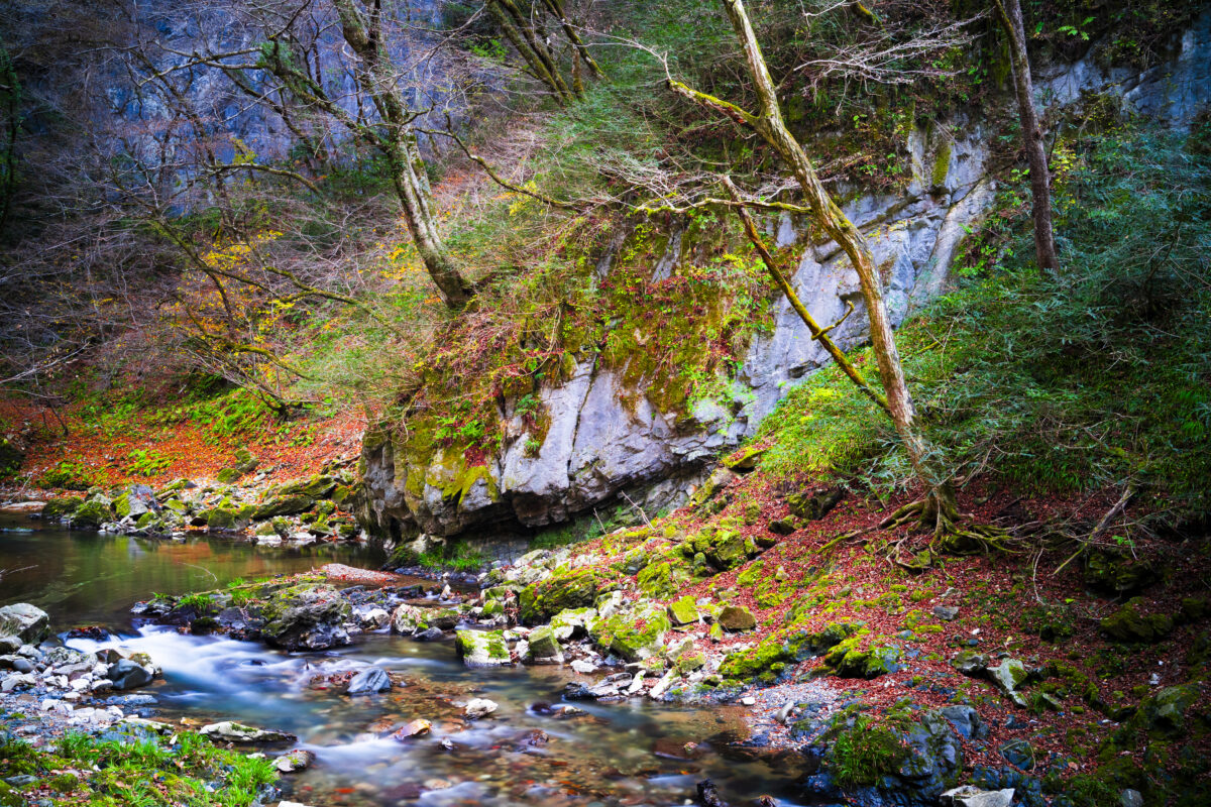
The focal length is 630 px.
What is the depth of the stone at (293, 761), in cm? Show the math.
Edges: (272, 763), (314, 757)
Actual size ≈ 30.4 cm
Apparent size = √((314 - 272)² + (763 - 757)²) = 42 px
Depth = focal length × actual size / apparent size = 630 × 30.4 / 42 = 456.0 cm
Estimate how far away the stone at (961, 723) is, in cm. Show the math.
Edges: (949, 705), (982, 738)
Actual size ≈ 28.7 cm
Apparent size = √((982 - 949)² + (738 - 705)²) = 47 px
Depth = focal length × actual size / apparent size = 630 × 28.7 / 47 = 384.7 cm
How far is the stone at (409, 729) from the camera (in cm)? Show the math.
Edges: (392, 737), (431, 722)
Actual size ≈ 33.6 cm
Apparent size = √((431 - 392)² + (737 - 722)²) = 42 px
Depth = focal length × actual size / apparent size = 630 × 33.6 / 42 = 504.0 cm
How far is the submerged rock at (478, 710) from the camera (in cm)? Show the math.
Edges: (464, 707), (496, 709)
Actual size ≈ 27.7 cm
Apparent size = √((496 - 464)² + (709 - 707)²) = 32 px
Depth = focal length × actual size / apparent size = 630 × 27.7 / 32 = 545.3 cm
